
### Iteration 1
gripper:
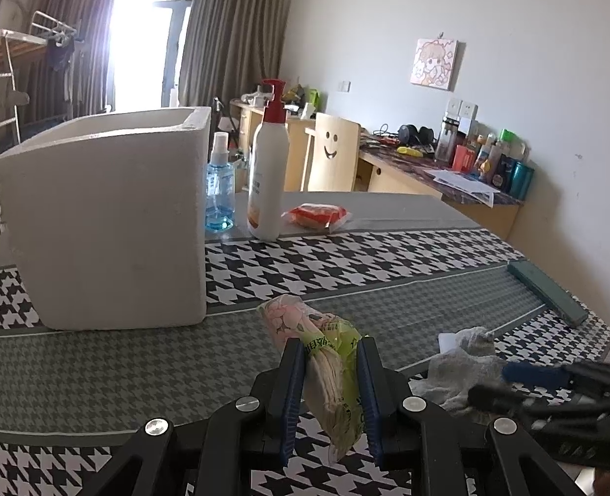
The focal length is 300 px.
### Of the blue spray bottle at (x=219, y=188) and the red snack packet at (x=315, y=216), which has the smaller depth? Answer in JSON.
{"estimate": "blue spray bottle"}

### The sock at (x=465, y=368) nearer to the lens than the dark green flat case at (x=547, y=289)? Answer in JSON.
{"estimate": true}


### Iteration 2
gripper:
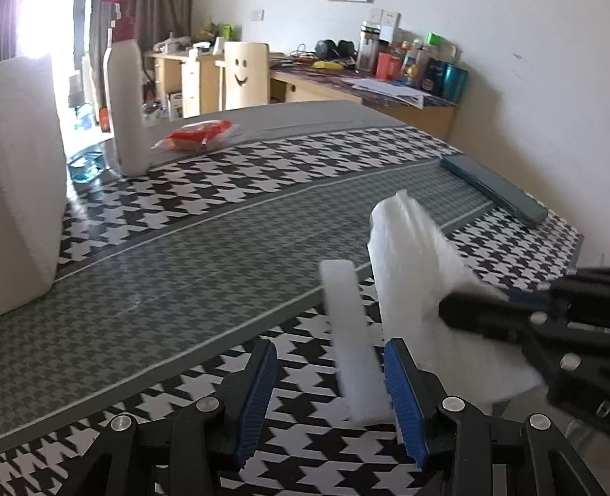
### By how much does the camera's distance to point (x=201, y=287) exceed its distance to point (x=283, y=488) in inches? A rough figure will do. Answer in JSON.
{"estimate_in": 3}

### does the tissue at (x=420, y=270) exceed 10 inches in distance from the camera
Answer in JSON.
{"estimate": false}

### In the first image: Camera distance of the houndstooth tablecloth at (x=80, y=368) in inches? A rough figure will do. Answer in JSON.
{"estimate_in": 7}

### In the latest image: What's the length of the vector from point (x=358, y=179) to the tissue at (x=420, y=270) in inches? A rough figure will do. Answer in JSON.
{"estimate_in": 8}

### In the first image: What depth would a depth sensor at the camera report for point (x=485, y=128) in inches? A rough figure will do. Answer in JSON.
{"estimate_in": 44}

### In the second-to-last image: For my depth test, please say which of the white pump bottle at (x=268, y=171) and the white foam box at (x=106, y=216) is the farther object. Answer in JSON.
{"estimate": "white pump bottle"}

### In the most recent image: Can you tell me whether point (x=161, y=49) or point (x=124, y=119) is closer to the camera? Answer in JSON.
{"estimate": "point (x=124, y=119)"}

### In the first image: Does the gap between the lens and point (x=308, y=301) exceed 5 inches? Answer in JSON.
{"estimate": true}

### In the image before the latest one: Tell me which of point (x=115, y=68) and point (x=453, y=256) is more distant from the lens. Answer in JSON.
{"estimate": "point (x=115, y=68)"}

